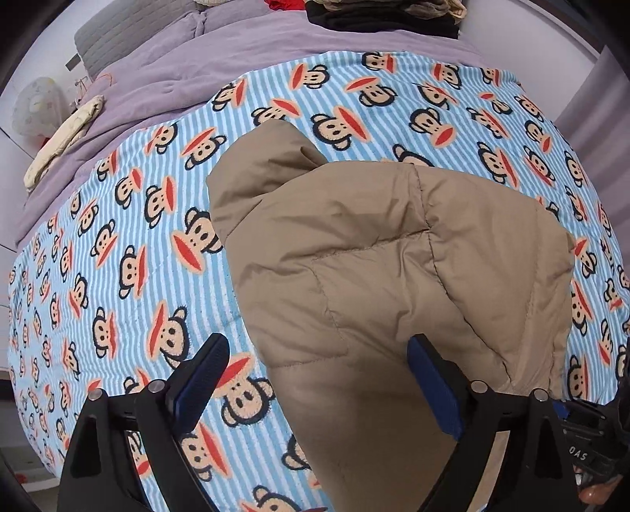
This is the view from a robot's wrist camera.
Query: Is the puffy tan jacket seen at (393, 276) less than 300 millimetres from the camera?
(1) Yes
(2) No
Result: (1) Yes
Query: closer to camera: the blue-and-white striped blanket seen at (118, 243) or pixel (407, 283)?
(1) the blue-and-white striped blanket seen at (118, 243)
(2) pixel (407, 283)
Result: (2) pixel (407, 283)
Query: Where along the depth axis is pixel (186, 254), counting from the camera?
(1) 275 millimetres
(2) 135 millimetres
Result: (1) 275 millimetres
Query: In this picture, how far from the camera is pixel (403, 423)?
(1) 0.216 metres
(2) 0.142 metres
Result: (2) 0.142 metres
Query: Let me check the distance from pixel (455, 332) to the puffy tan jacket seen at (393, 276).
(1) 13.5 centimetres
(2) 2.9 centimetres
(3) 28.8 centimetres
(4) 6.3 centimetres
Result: (4) 6.3 centimetres
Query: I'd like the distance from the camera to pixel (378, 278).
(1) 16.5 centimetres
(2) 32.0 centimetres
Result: (1) 16.5 centimetres
